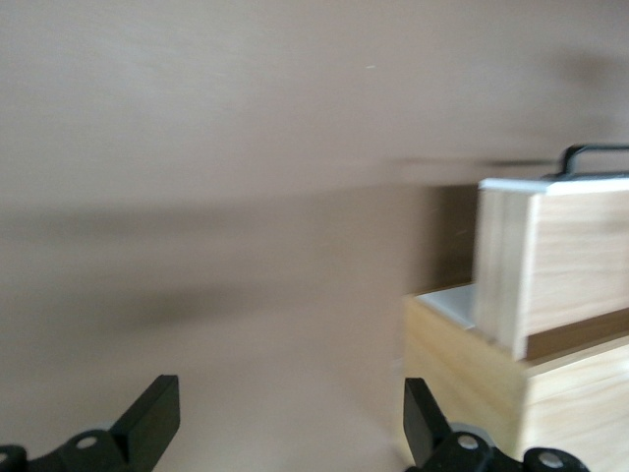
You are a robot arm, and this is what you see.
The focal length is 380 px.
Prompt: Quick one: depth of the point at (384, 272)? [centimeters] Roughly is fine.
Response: 51 centimeters

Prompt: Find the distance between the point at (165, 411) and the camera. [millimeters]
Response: 137 millimeters

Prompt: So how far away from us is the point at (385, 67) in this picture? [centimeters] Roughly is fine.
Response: 43 centimeters

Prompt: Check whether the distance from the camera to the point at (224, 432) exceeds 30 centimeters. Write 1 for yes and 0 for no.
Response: 1

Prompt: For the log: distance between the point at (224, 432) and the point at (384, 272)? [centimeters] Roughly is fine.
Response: 29 centimeters

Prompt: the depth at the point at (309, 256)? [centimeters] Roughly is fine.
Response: 46 centimeters

